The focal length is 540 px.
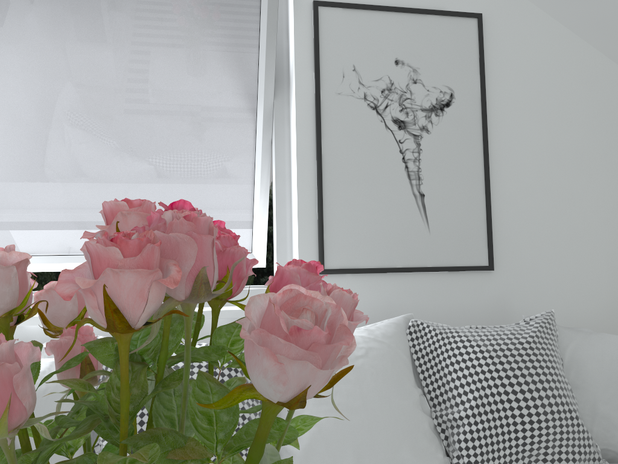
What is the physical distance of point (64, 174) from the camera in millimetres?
2205

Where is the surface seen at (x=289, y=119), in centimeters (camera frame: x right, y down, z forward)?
(-8, -46, 220)

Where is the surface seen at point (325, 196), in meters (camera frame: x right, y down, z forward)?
(0.06, -0.14, 2.06)

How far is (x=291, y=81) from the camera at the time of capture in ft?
7.04

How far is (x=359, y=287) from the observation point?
206 centimetres

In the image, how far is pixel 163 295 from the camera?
32cm

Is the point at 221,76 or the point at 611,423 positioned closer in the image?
the point at 611,423

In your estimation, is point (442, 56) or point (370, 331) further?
point (442, 56)

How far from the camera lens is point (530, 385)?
60.8 inches

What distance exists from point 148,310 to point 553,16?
2500mm

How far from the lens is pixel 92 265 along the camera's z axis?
0.31 meters

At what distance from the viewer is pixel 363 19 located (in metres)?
2.14

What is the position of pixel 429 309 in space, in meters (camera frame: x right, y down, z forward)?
(0.47, 0.30, 2.11)

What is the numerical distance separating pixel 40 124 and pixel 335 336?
7.14 feet

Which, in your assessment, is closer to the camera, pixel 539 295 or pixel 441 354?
pixel 441 354

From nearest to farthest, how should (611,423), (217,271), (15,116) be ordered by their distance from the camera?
(217,271) < (611,423) < (15,116)

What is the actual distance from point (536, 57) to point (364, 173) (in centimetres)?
94

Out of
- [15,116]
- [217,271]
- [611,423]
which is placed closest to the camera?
[217,271]

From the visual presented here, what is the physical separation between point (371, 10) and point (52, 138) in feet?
4.51

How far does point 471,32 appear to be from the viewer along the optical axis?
7.31ft

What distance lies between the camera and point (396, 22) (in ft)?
7.11

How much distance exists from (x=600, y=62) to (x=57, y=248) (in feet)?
8.25

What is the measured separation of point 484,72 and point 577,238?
799 mm
